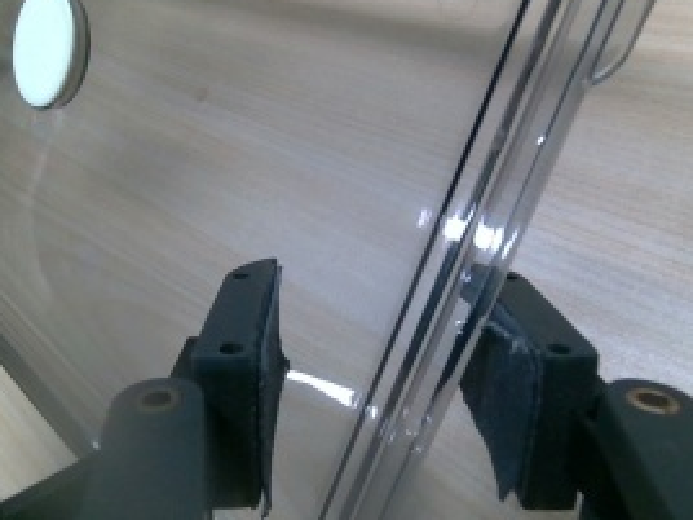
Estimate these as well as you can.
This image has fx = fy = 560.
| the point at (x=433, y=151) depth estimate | 16 centimetres |
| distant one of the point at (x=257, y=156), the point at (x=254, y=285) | The point at (x=257, y=156) |
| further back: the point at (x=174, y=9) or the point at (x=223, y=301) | The point at (x=174, y=9) |
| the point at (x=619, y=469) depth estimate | 6 centimetres |
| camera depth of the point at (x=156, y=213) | 19 centimetres |
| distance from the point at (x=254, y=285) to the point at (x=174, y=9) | 18 centimetres |
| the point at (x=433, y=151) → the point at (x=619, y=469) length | 11 centimetres |
